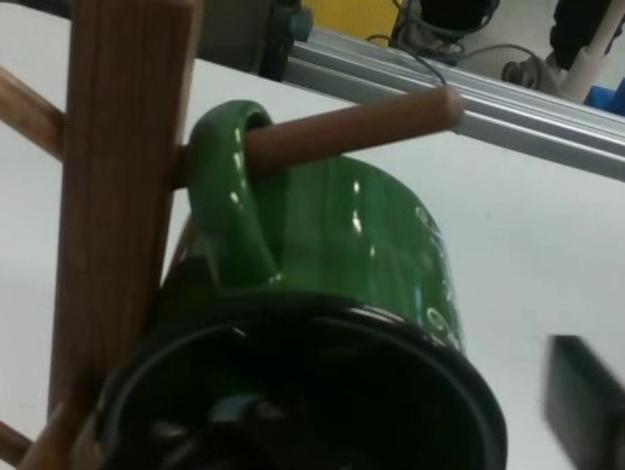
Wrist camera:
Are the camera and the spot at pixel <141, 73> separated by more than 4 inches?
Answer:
Yes
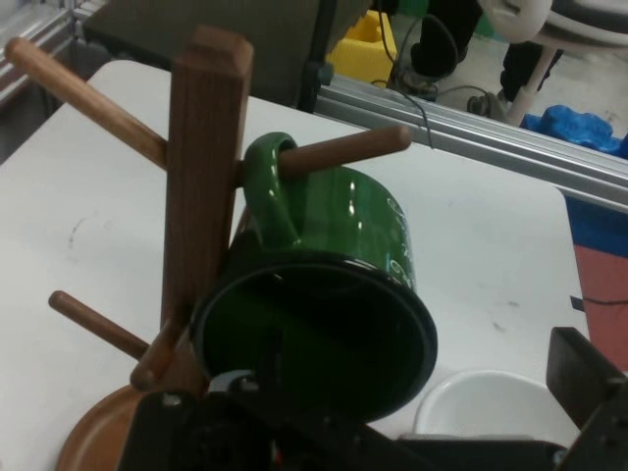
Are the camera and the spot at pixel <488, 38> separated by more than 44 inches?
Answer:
Yes
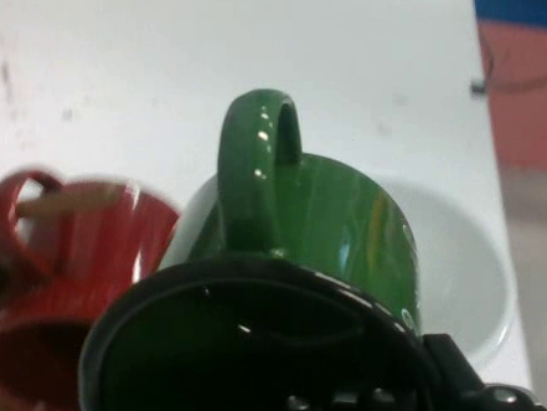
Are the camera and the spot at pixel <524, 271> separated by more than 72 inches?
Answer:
No
